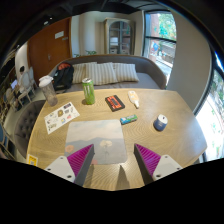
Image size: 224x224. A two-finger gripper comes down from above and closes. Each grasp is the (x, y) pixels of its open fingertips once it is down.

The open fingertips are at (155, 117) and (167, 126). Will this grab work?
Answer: Yes

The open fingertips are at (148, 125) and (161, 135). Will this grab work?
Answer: No

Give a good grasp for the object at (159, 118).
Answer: [[153, 119], [166, 128]]

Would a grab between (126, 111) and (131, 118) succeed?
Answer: No

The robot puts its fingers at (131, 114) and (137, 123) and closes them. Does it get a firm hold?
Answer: Yes

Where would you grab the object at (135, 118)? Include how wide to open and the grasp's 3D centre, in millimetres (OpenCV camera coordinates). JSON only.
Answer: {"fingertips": [[125, 115], [131, 125]], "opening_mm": 66, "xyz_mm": [82, 44, 435]}

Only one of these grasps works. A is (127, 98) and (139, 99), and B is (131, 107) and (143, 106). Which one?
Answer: A

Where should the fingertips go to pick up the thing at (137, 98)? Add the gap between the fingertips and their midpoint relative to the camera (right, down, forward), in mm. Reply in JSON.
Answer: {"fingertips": [[128, 100], [139, 99]], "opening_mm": 79, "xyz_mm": [140, -77, 549]}

